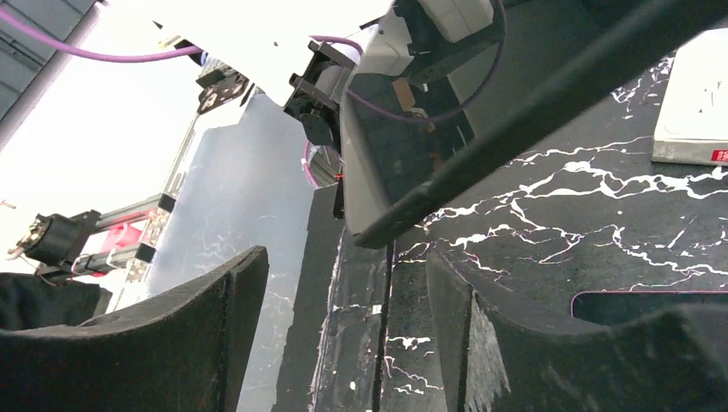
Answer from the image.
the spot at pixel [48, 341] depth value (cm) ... 4.5
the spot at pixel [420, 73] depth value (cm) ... 9.8
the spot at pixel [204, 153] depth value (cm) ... 77.8
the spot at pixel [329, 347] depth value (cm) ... 38.7
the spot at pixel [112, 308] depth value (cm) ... 66.8
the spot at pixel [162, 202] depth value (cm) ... 73.1
